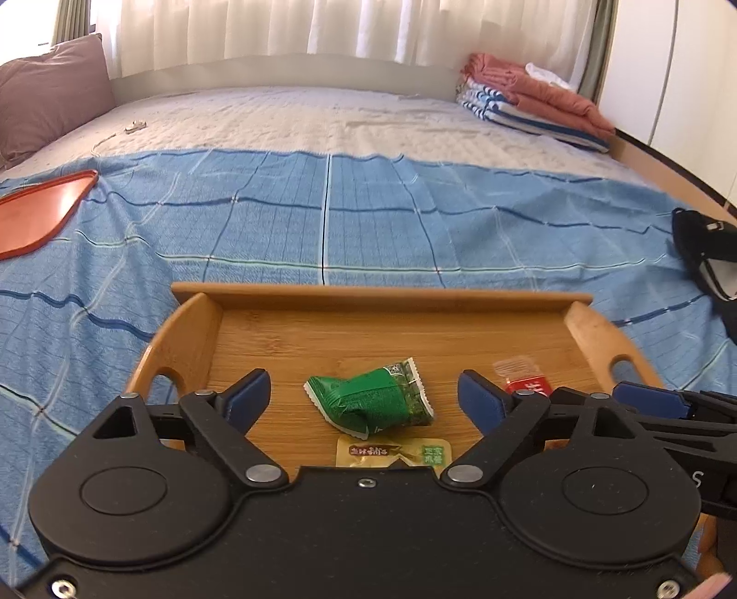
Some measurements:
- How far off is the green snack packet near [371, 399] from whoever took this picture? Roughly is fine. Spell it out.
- Eighteen centimetres.
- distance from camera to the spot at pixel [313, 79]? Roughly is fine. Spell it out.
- One hundred seventeen centimetres.
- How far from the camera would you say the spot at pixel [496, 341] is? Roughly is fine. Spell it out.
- Twenty-five centimetres.
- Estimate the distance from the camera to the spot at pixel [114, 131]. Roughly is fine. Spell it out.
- Sixty-nine centimetres.
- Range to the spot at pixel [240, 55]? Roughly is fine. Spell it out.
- One hundred five centimetres.
